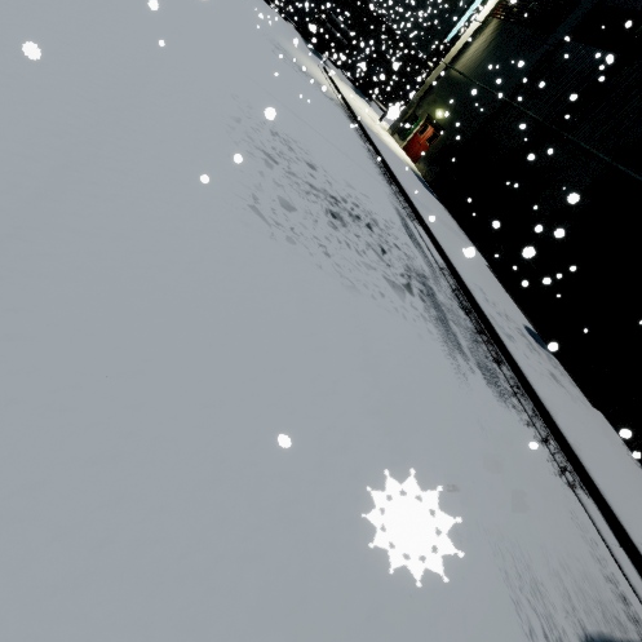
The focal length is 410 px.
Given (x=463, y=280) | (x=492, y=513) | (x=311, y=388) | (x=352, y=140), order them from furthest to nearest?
(x=352, y=140), (x=463, y=280), (x=492, y=513), (x=311, y=388)

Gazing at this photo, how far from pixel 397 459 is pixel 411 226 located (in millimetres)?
10143

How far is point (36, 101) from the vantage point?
424 cm

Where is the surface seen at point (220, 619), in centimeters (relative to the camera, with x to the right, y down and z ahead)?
(-53, 158, 207)

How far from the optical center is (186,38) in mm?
10476

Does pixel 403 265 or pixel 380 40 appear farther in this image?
pixel 380 40

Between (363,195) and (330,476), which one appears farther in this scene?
(363,195)

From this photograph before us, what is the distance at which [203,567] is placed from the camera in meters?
2.18

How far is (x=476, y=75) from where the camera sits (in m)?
23.9

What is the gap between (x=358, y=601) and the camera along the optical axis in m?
2.69

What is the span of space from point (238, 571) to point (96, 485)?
94 cm

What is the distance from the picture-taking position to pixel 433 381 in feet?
19.9

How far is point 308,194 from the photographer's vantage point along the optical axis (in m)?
8.27

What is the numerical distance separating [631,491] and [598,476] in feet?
5.02

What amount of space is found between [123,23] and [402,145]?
22.0 metres

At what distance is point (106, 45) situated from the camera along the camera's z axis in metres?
6.59

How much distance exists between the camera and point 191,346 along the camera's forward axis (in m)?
3.30

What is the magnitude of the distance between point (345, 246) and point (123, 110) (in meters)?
3.97

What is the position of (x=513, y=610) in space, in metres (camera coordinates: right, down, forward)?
(1.74, 2.64, 3.69)

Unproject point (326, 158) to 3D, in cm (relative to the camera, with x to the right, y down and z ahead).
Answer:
(11, -444, 1167)

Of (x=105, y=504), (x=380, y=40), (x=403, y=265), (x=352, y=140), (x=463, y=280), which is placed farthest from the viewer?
(x=380, y=40)

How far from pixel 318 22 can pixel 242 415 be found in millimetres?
45262

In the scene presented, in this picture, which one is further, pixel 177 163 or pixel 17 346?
pixel 177 163
